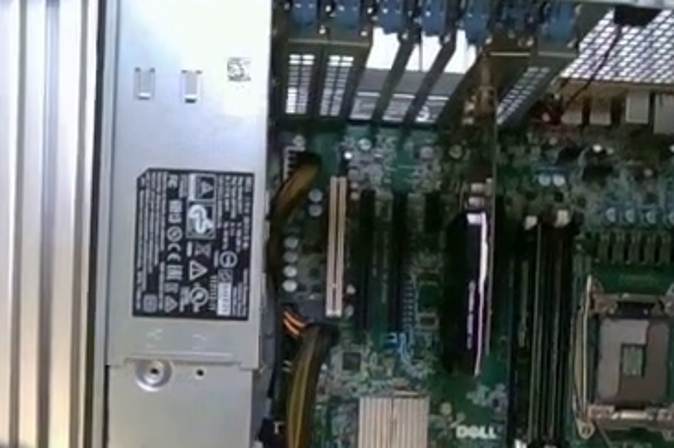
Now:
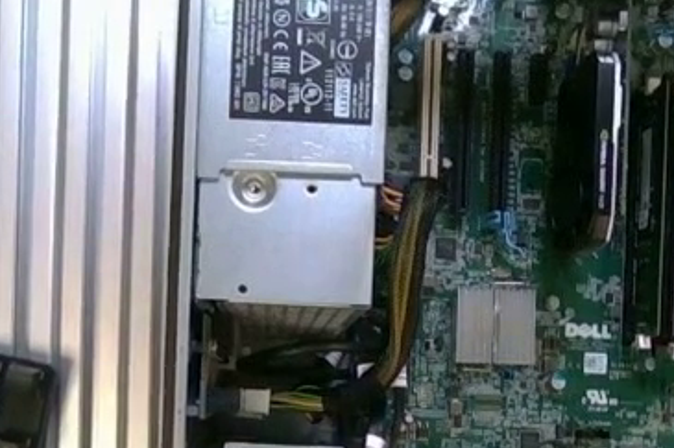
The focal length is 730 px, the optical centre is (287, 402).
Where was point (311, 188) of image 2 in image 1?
[199, 372]
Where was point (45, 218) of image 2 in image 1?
[3, 329]
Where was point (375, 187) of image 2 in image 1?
[253, 369]
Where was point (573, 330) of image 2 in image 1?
[463, 432]
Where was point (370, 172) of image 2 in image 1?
[247, 357]
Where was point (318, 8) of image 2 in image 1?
[205, 225]
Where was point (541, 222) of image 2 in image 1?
[436, 337]
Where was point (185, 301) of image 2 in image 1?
out of view
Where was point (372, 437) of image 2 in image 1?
out of view
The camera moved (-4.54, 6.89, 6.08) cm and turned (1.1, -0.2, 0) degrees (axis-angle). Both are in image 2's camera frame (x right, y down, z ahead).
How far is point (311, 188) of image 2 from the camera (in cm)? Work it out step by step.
Match in image 1: (199, 372)
Lens distortion: small
With the camera's turn undone = (199, 372) rotated by (-1.1, 0.2, 0) degrees = (202, 386)
Parallax in y = 386 - 188 = 198 px
Pixels from centre = 386 - 402 = -16 px
Depth = (focal length * move down - pixels from centre * move ahead) / parallax = (730 * 6.89 - (-16) * 6.08) / 198 = (5029.7 - (-97.28)) / 198 = 5126.98 / 198 = 25.9 cm
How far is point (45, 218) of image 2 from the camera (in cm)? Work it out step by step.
Match in image 1: (3, 329)
Lens distortion: small
With the camera's turn undone = (3, 329) rotated by (-1.1, 0.2, 0) degrees = (6, 343)
Parallax in y = 343 - 218 = 125 px
Pixels from centre = 343 - 402 = -59 px
Depth = (focal length * move down - pixels from centre * move ahead) / parallax = (730 * 6.89 - (-59) * 6.08) / 125 = (5029.7 - (-358.72)) / 125 = 5388.42 / 125 = 43.1 cm
